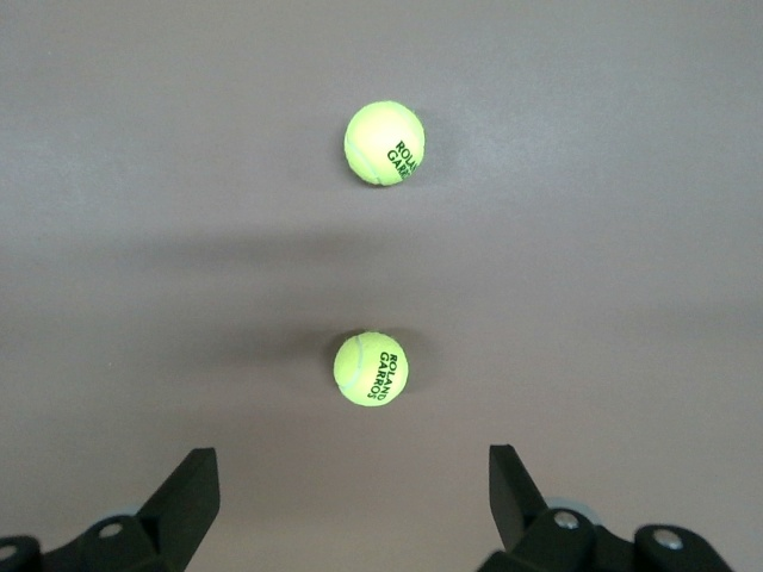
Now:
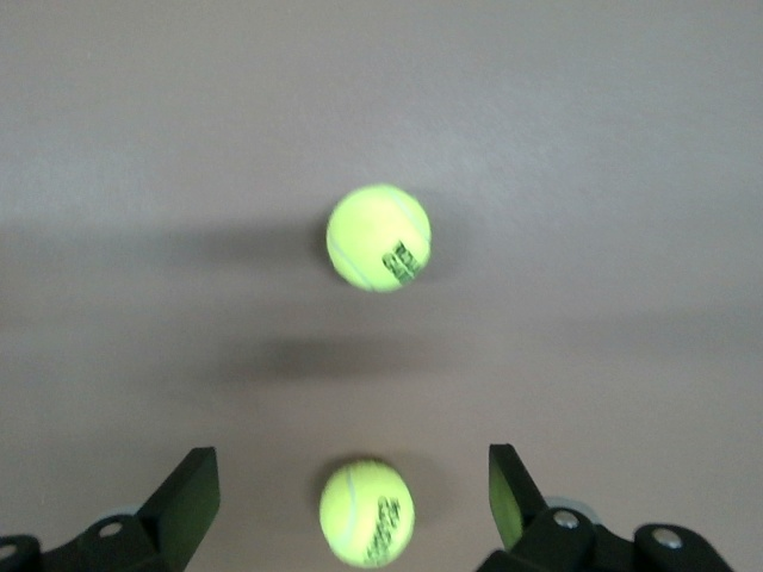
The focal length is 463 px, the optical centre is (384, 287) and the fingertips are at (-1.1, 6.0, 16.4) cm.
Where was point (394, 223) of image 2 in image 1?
[398, 126]
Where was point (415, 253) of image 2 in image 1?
[413, 151]
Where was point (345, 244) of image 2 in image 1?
[359, 142]
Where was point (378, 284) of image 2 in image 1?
[383, 175]
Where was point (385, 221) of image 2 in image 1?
[391, 124]
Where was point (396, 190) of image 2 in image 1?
[400, 104]
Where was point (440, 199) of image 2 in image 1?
[434, 119]
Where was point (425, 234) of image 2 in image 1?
[420, 138]
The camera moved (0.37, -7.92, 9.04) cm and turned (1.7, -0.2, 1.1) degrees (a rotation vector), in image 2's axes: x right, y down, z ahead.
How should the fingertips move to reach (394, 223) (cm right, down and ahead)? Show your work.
Match in image 1: (398, 126)
Lens distortion: small
With the camera's turn undone = (398, 126) rotated by (-1.7, 0.2, -1.1) degrees = (397, 141)
Parallax in y = 141 − 223 = -82 px
Pixels from centre = 141 − 287 = -146 px
Depth = (focal length × move down − pixels from centre × move ahead) / parallax = (463 × (-7.92) − (-146) × 9.04) / (-82) = (-3666.96 − (-1319.84)) / (-82) = -2347.12 / (-82) = 28.6 cm
Right of the camera = (x − centre x) × depth / focal length = (394 − 384) × 28.6 / 463 = 0.6 cm
Down from the camera = (y − centre y) × depth / focal length = (223 − 287) × 28.6 / 463 = -4.0 cm
Offset = (right, down, depth) − fingertips = (0.6, -4.0, 28.6) − (-1.1, 6.0, 16.4) = (1.7, -10.0, 12.2) cm
Would the fingertips close on that exact spot? no
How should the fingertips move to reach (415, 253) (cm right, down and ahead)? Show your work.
Match in image 1: (413, 151)
Lens distortion: small
With the camera's turn undone = (413, 151) rotated by (-1.7, 0.2, -1.1) degrees = (412, 165)
Parallax in y = 165 − 253 = -88 px
Pixels from centre = 165 − 287 = -122 px
Depth = (focal length × move down − pixels from centre × move ahead) / parallax = (463 × (-7.92) − (-122) × 9.04) / (-88) = (-3666.96 − (-1102.88)) / (-88) = -2564.08 / (-88) = 29.1 cm
Right of the camera = (x − centre x) × depth / focal length = (415 − 384) × 29.1 / 463 = 1.9 cm
Down from the camera = (y − centre y) × depth / focal length = (253 − 287) × 29.1 / 463 = -2.1 cm
Offset = (right, down, depth) − fingertips = (1.9, -2.1, 29.1) − (-1.1, 6.0, 16.4) = (3.0, -8.1, 12.7) cm
Would the fingertips close on that exact spot? no
